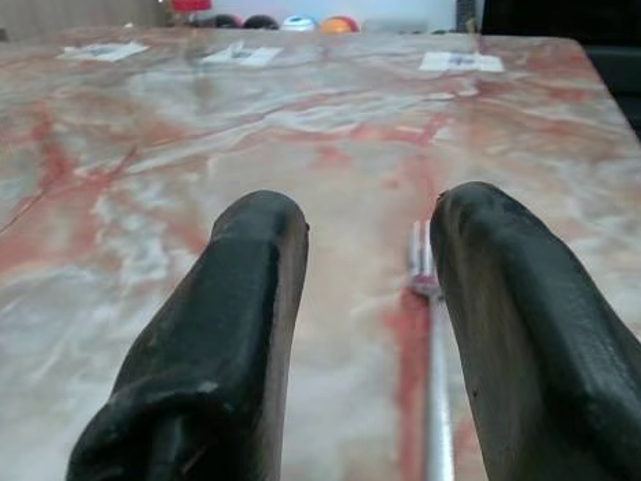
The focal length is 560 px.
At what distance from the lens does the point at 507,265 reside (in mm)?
72

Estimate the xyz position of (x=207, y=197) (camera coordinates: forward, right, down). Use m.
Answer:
(0.379, -0.077, -0.029)

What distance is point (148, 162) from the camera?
0.44 metres

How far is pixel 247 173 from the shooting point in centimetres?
41.2

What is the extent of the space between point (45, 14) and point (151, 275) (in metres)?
1.12

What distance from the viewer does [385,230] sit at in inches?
13.00

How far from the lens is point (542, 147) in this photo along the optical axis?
444mm

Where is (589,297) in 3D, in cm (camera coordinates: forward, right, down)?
(6.6, 3.3, 0.7)

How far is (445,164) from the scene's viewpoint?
420mm

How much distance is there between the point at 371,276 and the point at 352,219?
0.215 feet

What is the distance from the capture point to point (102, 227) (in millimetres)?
348

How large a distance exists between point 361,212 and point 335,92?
0.29 metres

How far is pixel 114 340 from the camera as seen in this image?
252mm

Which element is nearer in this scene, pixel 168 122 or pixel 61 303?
pixel 61 303

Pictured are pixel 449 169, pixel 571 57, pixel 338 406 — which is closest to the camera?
pixel 338 406

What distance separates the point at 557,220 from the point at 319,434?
0.22 metres

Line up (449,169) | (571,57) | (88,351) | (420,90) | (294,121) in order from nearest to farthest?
(88,351) → (449,169) → (294,121) → (420,90) → (571,57)

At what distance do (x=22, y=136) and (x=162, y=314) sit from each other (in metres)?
0.51

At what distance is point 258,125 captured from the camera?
510 mm

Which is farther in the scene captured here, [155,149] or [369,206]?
[155,149]

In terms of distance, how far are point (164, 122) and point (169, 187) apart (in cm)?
15.7

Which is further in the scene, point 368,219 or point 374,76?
point 374,76

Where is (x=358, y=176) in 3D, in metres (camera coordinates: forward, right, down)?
(0.401, 0.027, -0.046)
